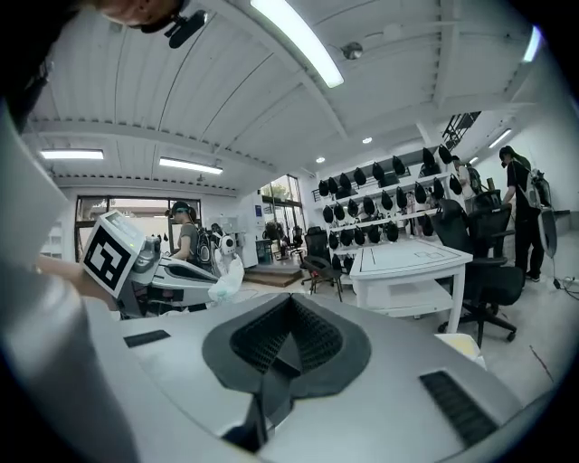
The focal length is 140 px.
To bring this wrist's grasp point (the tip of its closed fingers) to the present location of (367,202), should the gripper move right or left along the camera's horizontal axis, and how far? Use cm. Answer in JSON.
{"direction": "right", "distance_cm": 105.1}

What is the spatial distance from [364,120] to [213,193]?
14.277 ft

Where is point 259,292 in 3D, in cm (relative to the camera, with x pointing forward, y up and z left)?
(257.0, -132.8, 64.5)

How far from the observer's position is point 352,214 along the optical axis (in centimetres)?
185.5

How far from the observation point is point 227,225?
3.774 metres

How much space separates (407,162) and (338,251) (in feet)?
5.492

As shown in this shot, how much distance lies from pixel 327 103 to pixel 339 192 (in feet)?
4.341

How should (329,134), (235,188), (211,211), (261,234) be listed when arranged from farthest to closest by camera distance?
(261,234)
(235,188)
(211,211)
(329,134)

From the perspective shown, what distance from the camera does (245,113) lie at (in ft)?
5.430

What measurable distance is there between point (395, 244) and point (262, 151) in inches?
114.57

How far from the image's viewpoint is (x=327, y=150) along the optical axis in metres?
2.660

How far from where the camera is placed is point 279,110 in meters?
1.731

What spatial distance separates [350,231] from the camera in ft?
6.423

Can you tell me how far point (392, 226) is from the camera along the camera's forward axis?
1.536 metres

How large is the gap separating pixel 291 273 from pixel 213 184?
345.5cm

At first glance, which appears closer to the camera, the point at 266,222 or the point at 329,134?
the point at 329,134

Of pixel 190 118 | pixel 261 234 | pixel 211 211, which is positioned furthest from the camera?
pixel 261 234

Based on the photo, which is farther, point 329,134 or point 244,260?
point 244,260

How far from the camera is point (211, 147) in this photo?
2.120 m

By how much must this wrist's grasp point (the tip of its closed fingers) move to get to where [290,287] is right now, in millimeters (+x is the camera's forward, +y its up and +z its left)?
(2536, -1172, 0)

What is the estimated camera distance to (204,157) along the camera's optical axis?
2.454 metres

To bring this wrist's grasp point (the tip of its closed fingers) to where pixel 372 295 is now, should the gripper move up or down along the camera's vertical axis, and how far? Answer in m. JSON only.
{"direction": "down", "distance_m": 0.372}

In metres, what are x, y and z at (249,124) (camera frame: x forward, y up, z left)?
(1.897, 1.687, 0.690)

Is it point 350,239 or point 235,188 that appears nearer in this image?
point 350,239

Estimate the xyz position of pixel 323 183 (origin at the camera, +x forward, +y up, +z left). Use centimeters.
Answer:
(209.4, 69.5, -51.2)

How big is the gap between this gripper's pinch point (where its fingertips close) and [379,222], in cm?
196.8

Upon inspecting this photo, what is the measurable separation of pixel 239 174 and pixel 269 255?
9.219ft
